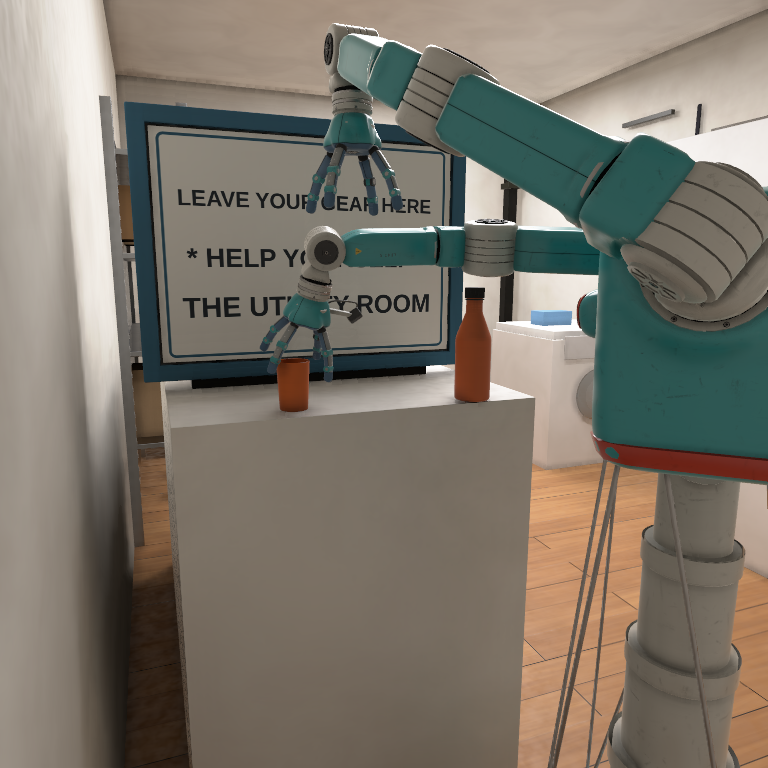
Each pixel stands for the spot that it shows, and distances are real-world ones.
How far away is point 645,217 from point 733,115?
3.875 m

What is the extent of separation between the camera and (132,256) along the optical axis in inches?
98.26

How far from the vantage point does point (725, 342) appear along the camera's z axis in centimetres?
57.5

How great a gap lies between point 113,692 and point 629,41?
434.4 cm

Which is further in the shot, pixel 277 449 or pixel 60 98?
pixel 60 98

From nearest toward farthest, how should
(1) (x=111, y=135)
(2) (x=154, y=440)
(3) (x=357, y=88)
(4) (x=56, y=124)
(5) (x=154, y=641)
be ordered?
(3) (x=357, y=88) < (4) (x=56, y=124) < (5) (x=154, y=641) < (1) (x=111, y=135) < (2) (x=154, y=440)

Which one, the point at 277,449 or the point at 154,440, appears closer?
the point at 277,449

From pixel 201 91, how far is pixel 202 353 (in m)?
4.221

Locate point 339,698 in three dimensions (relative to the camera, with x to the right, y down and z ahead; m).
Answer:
(-0.087, 0.616, 1.208)

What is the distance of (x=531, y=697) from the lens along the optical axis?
5.784ft

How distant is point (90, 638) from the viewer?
105.6 cm

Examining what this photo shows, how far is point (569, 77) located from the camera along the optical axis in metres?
4.608

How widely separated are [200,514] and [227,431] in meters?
0.150

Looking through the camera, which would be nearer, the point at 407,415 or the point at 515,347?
the point at 407,415

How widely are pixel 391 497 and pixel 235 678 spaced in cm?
43.1

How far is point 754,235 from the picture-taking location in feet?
1.624

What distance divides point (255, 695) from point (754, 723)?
1385 millimetres

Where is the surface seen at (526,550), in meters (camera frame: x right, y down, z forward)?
(0.302, 0.353, 1.307)

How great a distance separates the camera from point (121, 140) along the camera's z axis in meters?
4.641

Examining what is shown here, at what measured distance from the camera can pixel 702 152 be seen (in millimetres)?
3710

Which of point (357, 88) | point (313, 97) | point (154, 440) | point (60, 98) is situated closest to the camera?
point (357, 88)

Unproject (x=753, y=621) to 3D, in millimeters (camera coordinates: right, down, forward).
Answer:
(1284, 825, 2143)

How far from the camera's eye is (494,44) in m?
3.927
